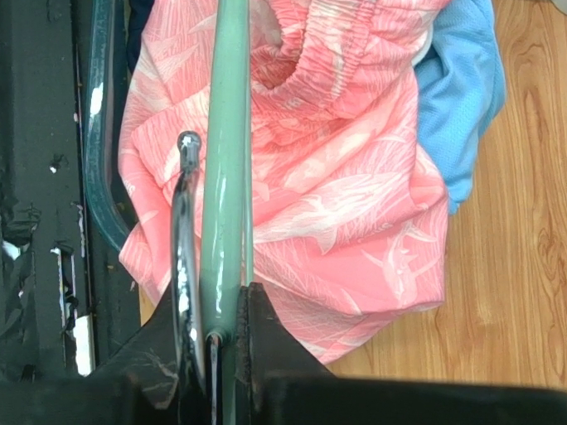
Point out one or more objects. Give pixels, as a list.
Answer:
- hanger (226,123)

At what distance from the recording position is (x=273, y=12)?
0.975 feet

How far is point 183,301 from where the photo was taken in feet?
0.360

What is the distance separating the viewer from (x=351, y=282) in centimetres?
31.8

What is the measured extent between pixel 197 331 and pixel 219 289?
0.022m

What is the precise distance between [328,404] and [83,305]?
15.80 inches

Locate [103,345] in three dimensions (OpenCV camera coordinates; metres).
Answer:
(-0.141, 0.104, 0.402)

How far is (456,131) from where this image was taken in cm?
37.3

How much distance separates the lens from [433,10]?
0.319 m

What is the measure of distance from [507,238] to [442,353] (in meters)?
0.118

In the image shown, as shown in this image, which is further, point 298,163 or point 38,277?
point 38,277

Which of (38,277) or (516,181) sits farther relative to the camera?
(516,181)

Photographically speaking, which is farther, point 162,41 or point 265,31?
point 162,41

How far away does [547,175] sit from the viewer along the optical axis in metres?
0.510

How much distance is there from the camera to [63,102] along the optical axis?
406 mm

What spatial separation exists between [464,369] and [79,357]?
0.322 meters

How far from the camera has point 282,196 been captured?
0.338 metres

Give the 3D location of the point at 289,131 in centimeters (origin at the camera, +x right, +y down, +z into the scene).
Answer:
(0.3, -5.4, 36.1)
